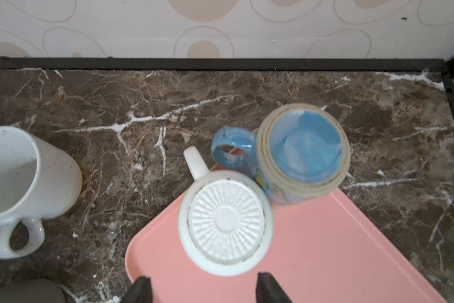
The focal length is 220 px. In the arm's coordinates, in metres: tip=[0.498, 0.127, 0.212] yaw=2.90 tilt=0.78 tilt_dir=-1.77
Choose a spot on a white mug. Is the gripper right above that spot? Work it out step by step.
White mug: pixel (225, 226)
Spot straight below the gripper: (207, 259)
Gap right in the picture: about 0.016 m
Gap up in the picture: about 0.026 m
Picture right, in the arm's axes = (cos(yaw), sin(yaw)) = (cos(2.90), sin(2.90)) = (-0.971, 0.239)
Picture up, in the arm's axes = (-sin(yaw), cos(yaw)) = (-0.239, -0.971)
Move = gap right * picture right + gap up * picture up = 0.016 * (-0.971, 0.239) + 0.026 * (-0.239, -0.971) = (-0.022, -0.021) m
New position = tip + move = (0.498, 0.127) + (-0.022, -0.021) = (0.476, 0.106) m
Distance to move = sqrt((-0.022)^2 + (-0.021)^2) = 0.030 m
Lined up (within 0.02 m)? 0.030 >= 0.02, so no
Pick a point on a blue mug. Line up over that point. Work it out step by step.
Blue mug: pixel (304, 149)
Spot straight below the gripper: (207, 259)
Gap right in the picture: about 0.087 m
Gap up in the picture: about 0.085 m
Picture right, in the arm's axes = (cos(yaw), sin(yaw)) = (cos(2.90), sin(2.90)) = (-0.971, 0.239)
Picture up, in the arm's axes = (-sin(yaw), cos(yaw)) = (-0.239, -0.971)
Move = gap right * picture right + gap up * picture up = 0.087 * (-0.971, 0.239) + 0.085 * (-0.239, -0.971) = (-0.105, -0.062) m
New position = tip + move = (0.498, 0.127) + (-0.105, -0.062) = (0.393, 0.065) m
Distance to move = sqrt((-0.105)^2 + (-0.062)^2) = 0.122 m
Lined up already (within 0.02 m)? 0.122 >= 0.02, so no
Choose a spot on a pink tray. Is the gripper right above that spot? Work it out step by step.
Pink tray: pixel (332, 272)
Spot straight below the gripper: (207, 259)
Gap right in the picture: about 0.152 m
Gap up in the picture: about -0.023 m
Picture right, in the arm's axes = (cos(yaw), sin(yaw)) = (cos(2.90), sin(2.90)) = (-0.971, 0.239)
Picture up, in the arm's axes = (-sin(yaw), cos(yaw)) = (-0.239, -0.971)
Move = gap right * picture right + gap up * picture up = 0.152 * (-0.971, 0.239) + (-0.023) * (-0.239, -0.971) = (-0.142, 0.059) m
New position = tip + move = (0.498, 0.127) + (-0.142, 0.059) = (0.356, 0.186) m
Distance to move = sqrt((-0.142)^2 + 0.059^2) = 0.154 m
Lined up (within 0.02 m)? 0.154 >= 0.02, so no
